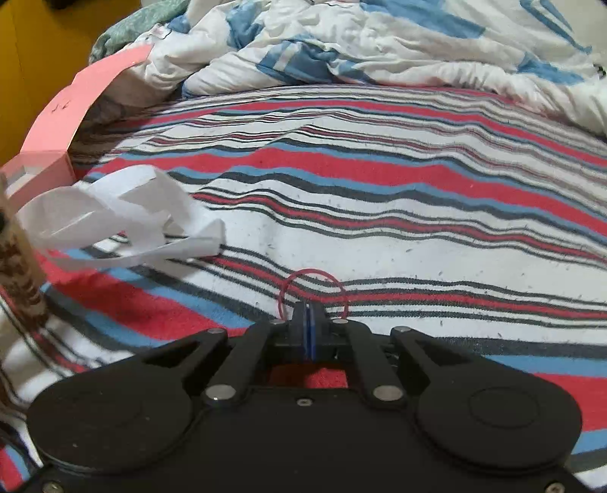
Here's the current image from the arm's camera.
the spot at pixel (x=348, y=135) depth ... 243 mm
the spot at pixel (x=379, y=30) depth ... 380 mm
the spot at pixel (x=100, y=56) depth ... 582 mm
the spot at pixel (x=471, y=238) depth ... 139 mm
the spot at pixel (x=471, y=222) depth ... 149 mm
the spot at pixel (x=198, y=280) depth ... 147 mm
